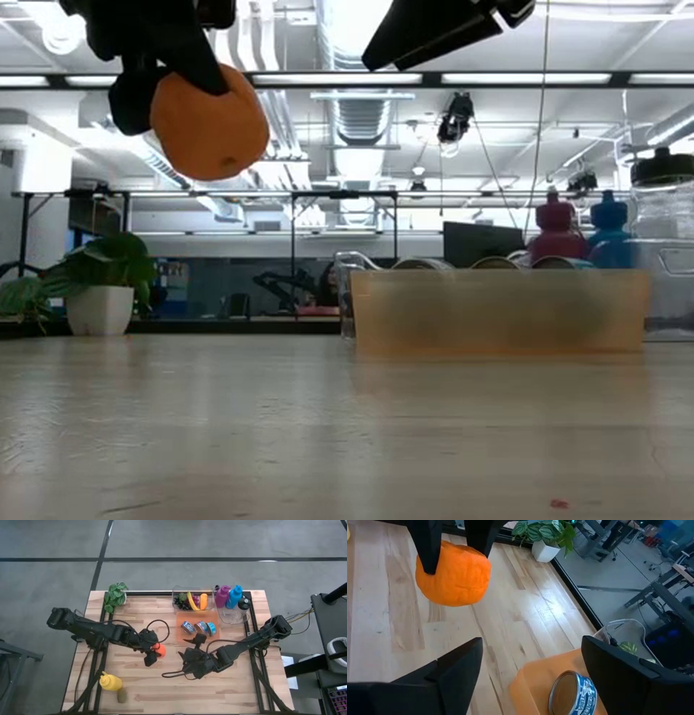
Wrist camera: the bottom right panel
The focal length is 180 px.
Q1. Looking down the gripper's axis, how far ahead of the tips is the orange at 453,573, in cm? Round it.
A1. 6

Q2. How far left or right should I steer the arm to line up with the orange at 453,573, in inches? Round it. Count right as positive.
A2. -3

